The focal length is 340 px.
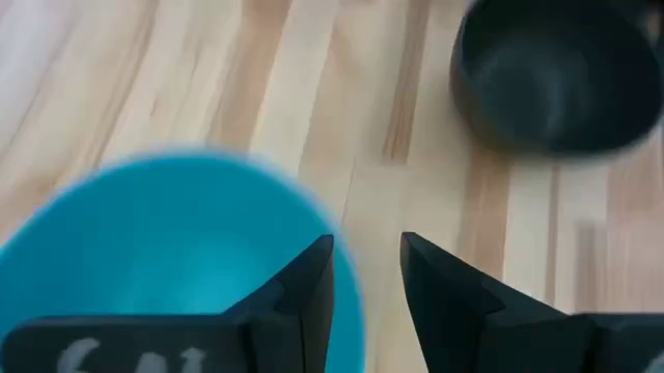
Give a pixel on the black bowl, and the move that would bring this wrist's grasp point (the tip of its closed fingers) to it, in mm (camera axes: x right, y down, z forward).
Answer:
(555, 73), offset (183, -122, 181)

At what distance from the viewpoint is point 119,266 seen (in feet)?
0.547

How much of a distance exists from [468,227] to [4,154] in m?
0.375

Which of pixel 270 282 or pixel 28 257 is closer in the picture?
pixel 270 282

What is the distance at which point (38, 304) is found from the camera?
0.474 feet

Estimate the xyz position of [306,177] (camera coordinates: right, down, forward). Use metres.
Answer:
(-0.023, -0.010, 0.275)

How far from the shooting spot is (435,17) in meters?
0.323

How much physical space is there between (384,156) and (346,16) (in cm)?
14.5

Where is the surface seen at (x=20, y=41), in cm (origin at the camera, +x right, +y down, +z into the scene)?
(-27.3, -12.8, 28.9)

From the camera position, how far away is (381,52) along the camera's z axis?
30.9cm

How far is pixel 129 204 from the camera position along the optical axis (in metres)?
0.155

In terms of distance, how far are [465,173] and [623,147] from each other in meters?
0.104

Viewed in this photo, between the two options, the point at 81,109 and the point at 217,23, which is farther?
the point at 217,23

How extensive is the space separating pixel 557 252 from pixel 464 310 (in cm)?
26.2

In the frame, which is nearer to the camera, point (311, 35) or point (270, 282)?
point (270, 282)

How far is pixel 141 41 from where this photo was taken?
0.296 m

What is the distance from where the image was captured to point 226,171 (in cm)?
14.9

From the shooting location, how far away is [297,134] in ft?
0.930
